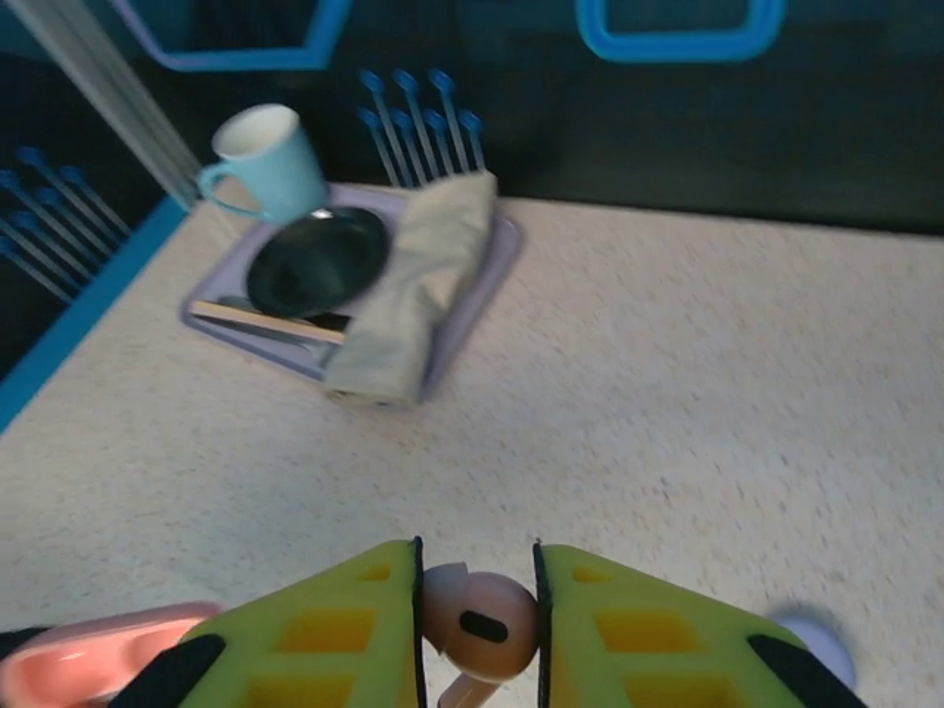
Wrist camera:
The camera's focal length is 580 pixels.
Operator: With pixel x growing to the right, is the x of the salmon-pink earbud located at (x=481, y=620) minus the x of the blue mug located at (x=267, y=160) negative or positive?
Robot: positive
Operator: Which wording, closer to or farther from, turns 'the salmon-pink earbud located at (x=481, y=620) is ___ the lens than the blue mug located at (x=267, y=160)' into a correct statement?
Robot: closer to
